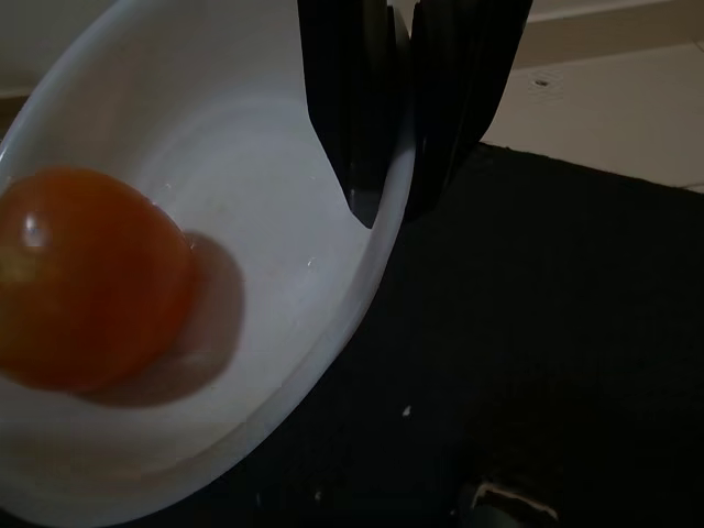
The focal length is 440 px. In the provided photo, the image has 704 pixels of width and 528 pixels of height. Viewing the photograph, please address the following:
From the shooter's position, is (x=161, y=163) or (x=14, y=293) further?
(x=161, y=163)

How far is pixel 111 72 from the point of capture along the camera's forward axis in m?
0.16

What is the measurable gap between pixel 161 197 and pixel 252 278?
0.204 feet

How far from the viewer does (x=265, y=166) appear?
0.15 m

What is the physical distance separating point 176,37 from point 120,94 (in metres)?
0.03

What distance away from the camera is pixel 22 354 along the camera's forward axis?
0.11 m

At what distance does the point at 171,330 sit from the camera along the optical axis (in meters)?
0.13

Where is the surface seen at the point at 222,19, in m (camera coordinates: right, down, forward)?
(-0.044, -0.085, 0.145)

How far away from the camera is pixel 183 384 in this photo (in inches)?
4.98

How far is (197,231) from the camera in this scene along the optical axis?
15.2cm

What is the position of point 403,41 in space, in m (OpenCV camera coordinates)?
(0.008, -0.037, 0.070)

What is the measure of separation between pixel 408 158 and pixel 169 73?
0.13 meters

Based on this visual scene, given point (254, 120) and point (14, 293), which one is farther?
point (254, 120)

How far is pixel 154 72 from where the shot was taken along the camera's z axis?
0.16 meters

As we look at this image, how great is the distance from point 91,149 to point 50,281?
8.6 centimetres

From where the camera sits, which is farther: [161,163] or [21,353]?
[161,163]

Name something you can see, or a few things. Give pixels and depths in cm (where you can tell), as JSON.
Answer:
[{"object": "white bowl", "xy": [276, 363]}, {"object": "tomato", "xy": [83, 279], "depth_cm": 11.0}]

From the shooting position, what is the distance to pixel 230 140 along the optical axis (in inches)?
6.24
